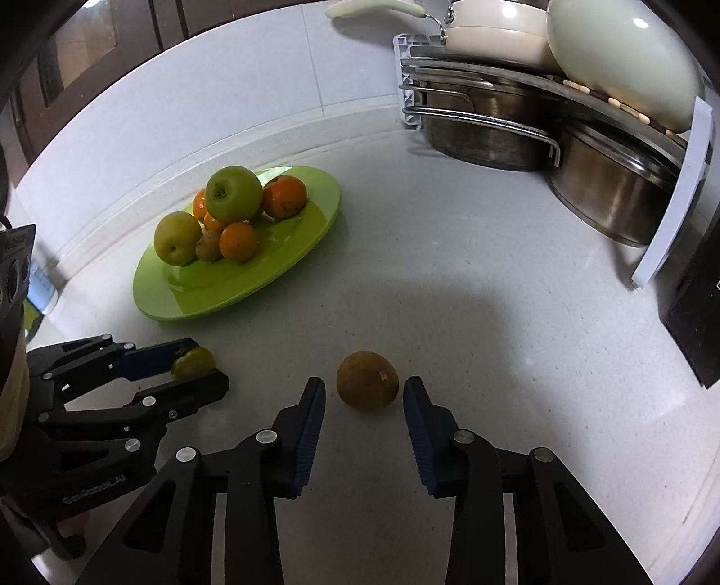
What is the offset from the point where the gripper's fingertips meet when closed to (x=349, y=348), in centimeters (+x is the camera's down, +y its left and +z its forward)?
(-1.5, 0.9, 2.5)

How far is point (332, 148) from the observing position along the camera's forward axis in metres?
0.357

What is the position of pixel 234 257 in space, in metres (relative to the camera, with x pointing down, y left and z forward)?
(-0.040, 0.099, 0.193)

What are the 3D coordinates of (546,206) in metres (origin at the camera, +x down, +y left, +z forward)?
(-0.103, -0.183, 0.219)

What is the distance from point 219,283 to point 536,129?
0.338 meters

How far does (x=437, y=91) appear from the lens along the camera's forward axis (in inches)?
8.67

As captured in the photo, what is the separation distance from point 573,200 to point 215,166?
459 millimetres

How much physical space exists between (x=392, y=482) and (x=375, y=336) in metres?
0.080

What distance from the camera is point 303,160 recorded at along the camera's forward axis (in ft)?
1.114

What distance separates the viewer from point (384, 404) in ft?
0.394

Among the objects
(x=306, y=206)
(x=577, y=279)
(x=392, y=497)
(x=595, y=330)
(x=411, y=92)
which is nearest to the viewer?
(x=392, y=497)

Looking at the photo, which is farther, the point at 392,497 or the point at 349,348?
the point at 349,348

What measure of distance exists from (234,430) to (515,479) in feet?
0.441

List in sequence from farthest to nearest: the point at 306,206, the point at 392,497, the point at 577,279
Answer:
the point at 306,206 > the point at 577,279 > the point at 392,497

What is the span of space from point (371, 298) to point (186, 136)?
379 millimetres

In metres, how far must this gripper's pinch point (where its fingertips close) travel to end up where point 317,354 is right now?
0.038

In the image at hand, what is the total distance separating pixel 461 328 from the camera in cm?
15.2

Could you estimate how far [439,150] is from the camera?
1.009ft

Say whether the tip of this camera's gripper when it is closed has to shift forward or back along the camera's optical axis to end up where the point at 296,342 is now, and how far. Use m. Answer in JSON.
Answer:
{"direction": "forward", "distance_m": 0.031}

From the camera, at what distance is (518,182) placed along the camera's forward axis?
25.1 cm

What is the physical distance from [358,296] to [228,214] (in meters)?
0.122

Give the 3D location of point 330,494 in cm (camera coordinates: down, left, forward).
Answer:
(8.5, 1.6, 10.6)

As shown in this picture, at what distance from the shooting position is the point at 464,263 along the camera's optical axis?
18.3 centimetres

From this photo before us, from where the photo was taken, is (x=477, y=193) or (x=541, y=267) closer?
(x=541, y=267)

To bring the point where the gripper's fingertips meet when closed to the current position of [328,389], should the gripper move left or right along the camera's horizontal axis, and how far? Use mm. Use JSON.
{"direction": "left", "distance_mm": 20}

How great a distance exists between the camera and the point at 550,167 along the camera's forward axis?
0.235 meters

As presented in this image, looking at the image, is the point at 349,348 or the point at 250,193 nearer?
the point at 349,348
